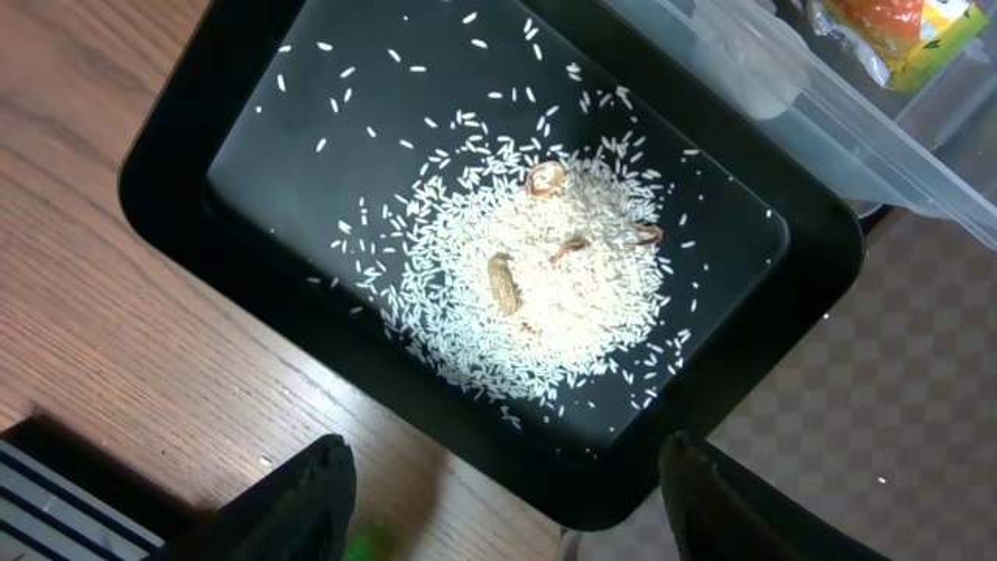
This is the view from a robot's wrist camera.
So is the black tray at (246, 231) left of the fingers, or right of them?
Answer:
It's left for the black tray at (246, 231).
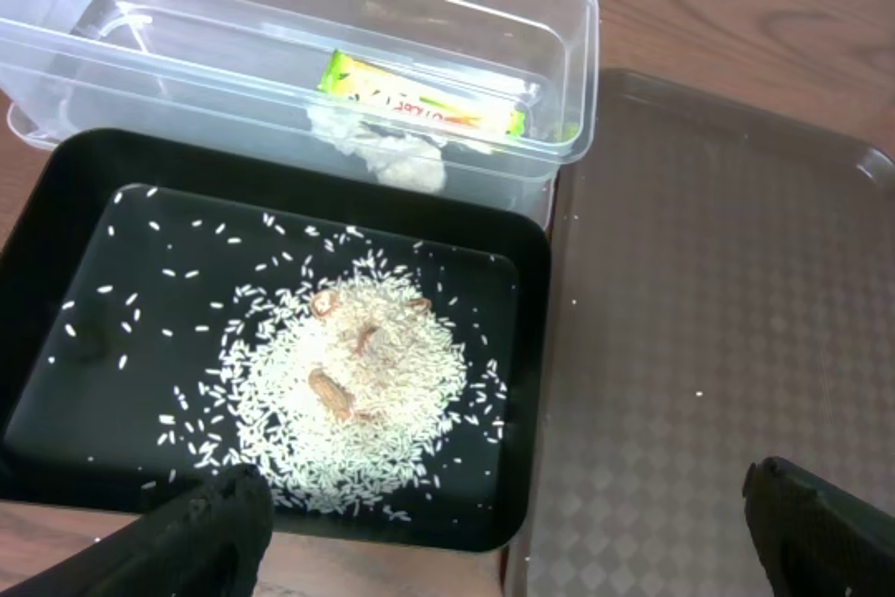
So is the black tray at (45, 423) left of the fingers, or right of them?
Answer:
It's left for the black tray at (45, 423).
